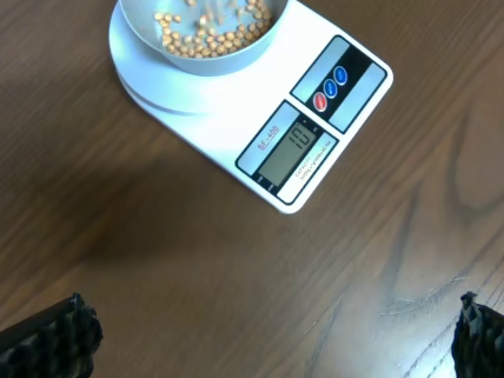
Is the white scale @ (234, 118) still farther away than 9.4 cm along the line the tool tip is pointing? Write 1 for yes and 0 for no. 1
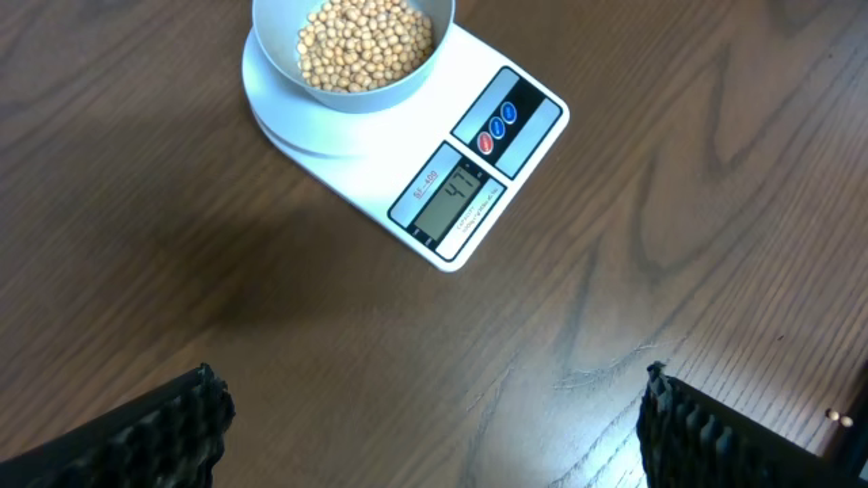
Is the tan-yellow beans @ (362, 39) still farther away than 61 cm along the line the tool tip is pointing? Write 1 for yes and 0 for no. 0
